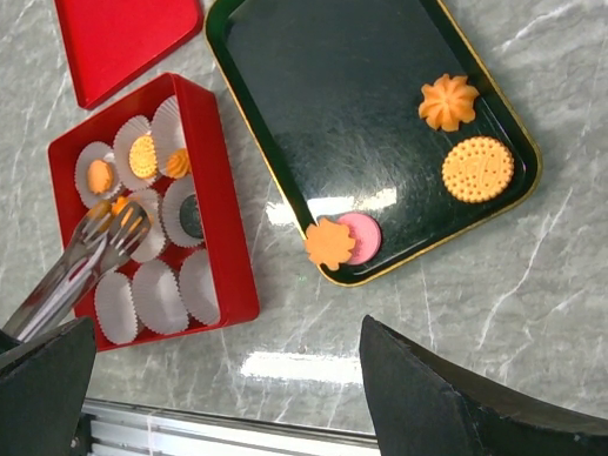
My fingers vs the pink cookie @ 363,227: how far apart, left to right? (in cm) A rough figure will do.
right by 11
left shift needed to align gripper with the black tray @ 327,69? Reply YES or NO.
NO
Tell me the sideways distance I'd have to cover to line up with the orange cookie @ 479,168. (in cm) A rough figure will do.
right by 18
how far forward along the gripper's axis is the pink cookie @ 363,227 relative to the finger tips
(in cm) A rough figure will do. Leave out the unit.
20
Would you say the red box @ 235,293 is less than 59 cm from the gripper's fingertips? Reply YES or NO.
YES
